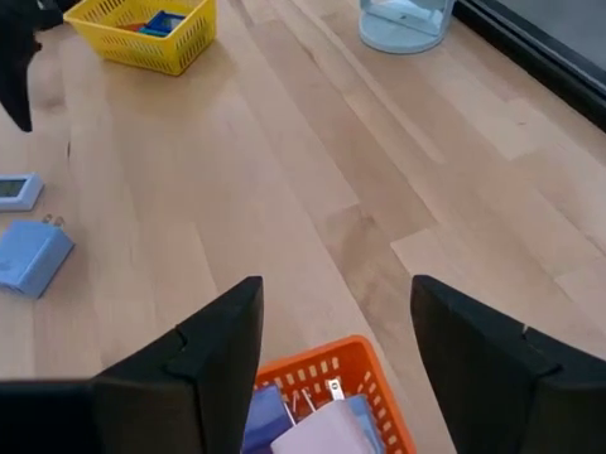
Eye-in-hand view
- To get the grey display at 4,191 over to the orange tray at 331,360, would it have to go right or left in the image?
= right
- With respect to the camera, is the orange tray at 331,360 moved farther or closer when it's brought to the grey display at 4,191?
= farther
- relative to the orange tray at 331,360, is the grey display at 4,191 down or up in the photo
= up
